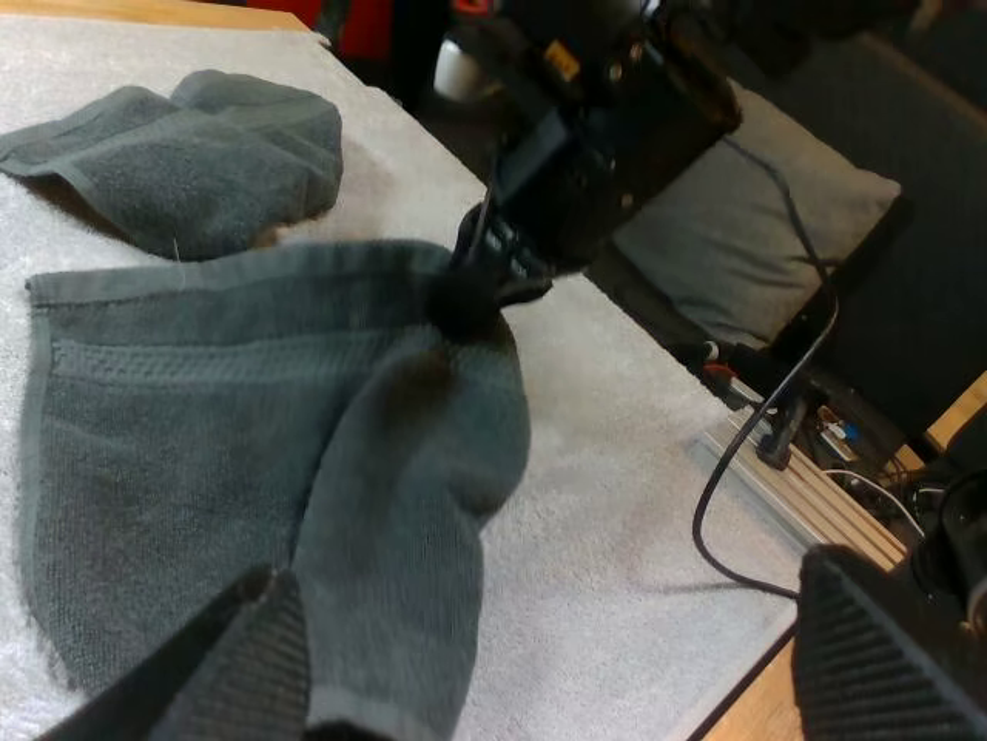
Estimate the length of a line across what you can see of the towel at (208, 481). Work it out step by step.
True span ≈ 21.3 cm
Edge pixels: (23, 472), (507, 496)
Span in pixels = √((507 - 23)² + (496 - 472)²) = 485 px
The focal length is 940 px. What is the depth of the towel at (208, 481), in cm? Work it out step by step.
Distance = focal length · true span / span in pixels = 940 · 21.3 / 485 = 41.3 cm
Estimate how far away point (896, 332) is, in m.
1.233
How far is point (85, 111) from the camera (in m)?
0.592
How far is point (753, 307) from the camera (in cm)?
125.7
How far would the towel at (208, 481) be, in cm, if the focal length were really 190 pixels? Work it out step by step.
Distance = focal length · true span / span in pixels = 190 · 21.3 / 485 = 8.3 cm
